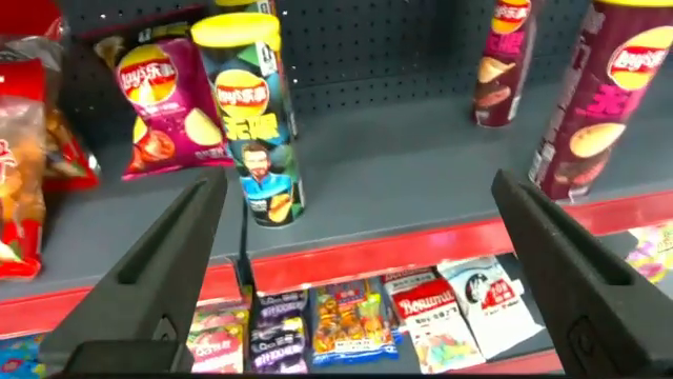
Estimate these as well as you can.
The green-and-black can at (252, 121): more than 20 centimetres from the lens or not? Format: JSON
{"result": true}
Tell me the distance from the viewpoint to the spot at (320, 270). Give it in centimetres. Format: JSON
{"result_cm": 37.0}
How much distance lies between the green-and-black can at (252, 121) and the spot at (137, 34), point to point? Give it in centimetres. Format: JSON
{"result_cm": 28.9}
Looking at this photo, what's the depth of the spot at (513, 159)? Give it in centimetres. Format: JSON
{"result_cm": 45.6}
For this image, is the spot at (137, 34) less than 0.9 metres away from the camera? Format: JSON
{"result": true}
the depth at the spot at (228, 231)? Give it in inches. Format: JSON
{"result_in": 15.6}
